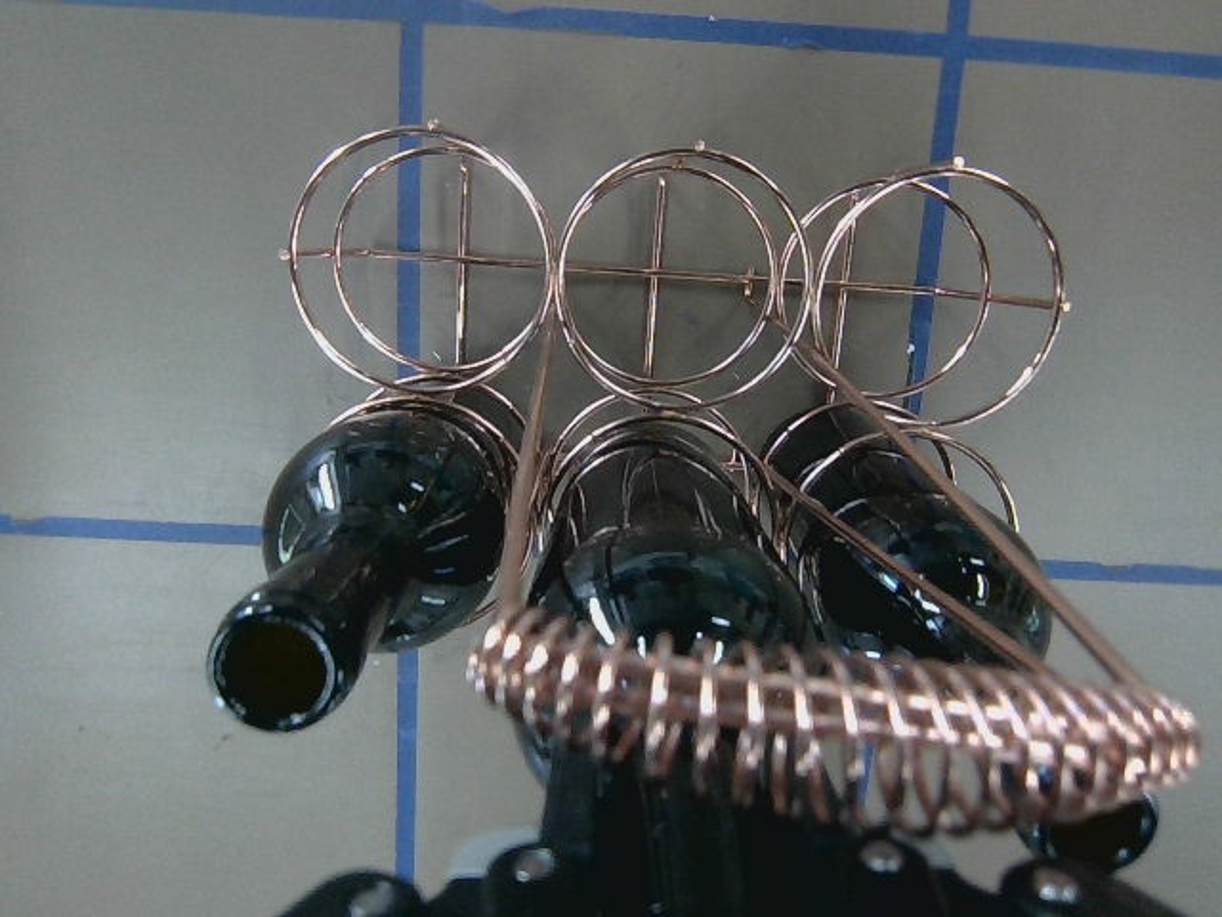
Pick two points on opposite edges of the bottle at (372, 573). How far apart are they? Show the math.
Physical span ~ 6.6 cm
Edges: (263, 531), (472, 613)
Span in pixels = sqrt((472 - 263)**2 + (613 - 531)**2) = 225 px
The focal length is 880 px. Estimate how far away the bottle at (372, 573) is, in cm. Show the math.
Distance from the camera = focal length * physical span / span in pixels = 880 * 6.6 / 225 = 25.8 cm
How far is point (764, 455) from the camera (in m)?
0.39
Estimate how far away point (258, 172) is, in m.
0.39
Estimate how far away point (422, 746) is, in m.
0.45
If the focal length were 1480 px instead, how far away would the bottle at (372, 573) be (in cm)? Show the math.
Distance from the camera = focal length * physical span / span in pixels = 1480 * 6.6 / 225 = 43.4 cm
